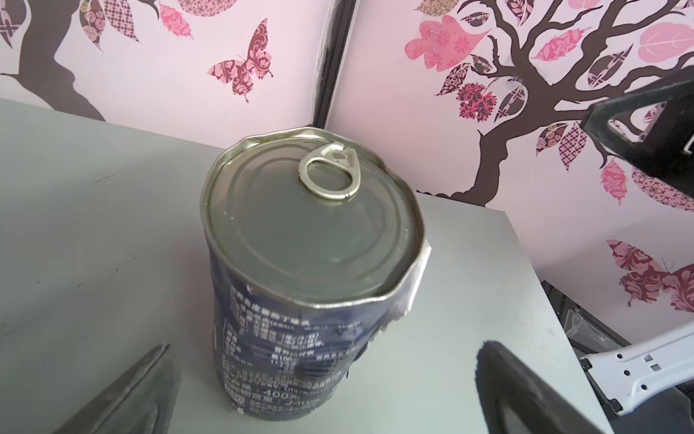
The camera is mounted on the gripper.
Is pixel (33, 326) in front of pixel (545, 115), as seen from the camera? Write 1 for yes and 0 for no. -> 1
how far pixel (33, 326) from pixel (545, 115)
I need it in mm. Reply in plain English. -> Straight line: 774 millimeters.
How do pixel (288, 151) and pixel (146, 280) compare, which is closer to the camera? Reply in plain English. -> That's pixel (288, 151).
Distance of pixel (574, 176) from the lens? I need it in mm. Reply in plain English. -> About 660 millimeters from the camera.
